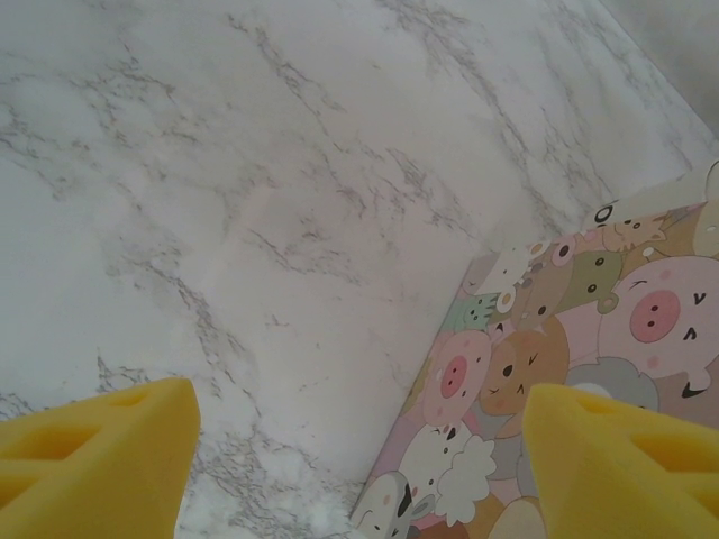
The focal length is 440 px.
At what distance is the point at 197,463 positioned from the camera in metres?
0.243

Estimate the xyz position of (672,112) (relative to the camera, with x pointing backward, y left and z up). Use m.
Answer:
(-0.515, -0.375, 0.185)

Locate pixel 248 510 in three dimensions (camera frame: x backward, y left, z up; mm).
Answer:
(-252, 63, -140)

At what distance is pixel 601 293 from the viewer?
8.67 inches

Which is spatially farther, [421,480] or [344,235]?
[344,235]

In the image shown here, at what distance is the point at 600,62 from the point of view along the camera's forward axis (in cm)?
46.5

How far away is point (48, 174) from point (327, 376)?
19.6cm

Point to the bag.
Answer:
(562,337)

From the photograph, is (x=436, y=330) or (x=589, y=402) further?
(x=436, y=330)

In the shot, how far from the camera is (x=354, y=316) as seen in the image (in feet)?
0.978

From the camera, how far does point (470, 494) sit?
0.213 m

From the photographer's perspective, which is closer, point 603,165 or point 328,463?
point 328,463

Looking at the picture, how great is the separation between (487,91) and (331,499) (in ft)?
1.135

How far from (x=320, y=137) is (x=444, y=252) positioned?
0.126 meters

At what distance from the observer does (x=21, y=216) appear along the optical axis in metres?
0.224

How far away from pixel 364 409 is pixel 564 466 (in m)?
0.224

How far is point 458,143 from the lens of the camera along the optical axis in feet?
1.184

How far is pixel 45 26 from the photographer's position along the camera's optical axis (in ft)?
0.790
